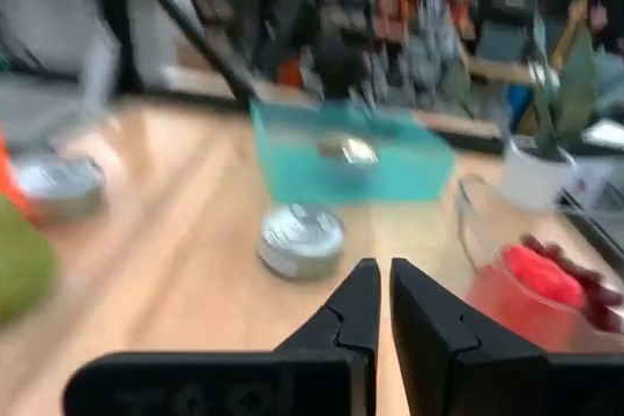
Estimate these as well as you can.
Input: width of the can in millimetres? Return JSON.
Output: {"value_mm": 76}
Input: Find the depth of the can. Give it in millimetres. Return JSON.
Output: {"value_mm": 351}
